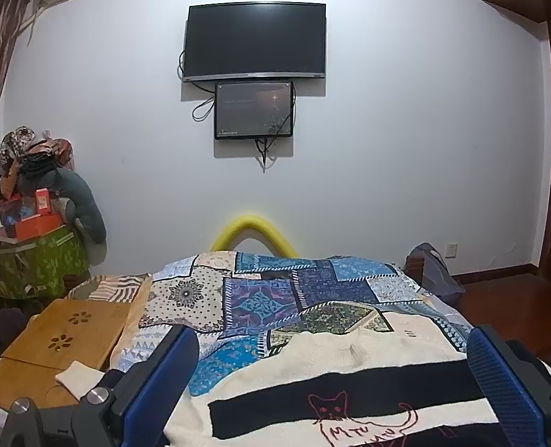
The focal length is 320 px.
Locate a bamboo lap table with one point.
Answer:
(64, 349)

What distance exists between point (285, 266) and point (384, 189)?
1024mm

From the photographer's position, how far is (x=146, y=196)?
1691 mm

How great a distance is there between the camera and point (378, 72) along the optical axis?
5.294 ft

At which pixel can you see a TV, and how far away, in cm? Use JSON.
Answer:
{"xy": [256, 39], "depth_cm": 147.5}

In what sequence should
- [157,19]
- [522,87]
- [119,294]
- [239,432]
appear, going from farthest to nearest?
[522,87] → [157,19] → [119,294] → [239,432]

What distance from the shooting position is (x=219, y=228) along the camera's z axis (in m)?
1.759

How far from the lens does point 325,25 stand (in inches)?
58.13

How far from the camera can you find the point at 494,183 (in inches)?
71.15

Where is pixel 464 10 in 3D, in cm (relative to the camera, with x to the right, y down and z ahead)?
(116.1, -145.0, 151.9)

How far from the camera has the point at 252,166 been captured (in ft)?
5.568

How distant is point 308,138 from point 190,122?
63.7 centimetres

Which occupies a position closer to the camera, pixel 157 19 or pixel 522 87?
pixel 157 19

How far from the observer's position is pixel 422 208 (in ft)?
5.943

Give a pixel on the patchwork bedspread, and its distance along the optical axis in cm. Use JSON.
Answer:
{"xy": [278, 297], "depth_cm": 85.8}

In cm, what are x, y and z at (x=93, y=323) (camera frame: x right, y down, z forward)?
(-53.4, 27.1, 79.0)

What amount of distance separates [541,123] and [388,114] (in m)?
1.329

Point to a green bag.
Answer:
(38, 260)

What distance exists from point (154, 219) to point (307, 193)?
86.2 cm

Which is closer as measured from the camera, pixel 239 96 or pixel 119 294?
pixel 119 294

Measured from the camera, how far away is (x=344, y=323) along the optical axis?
608 millimetres
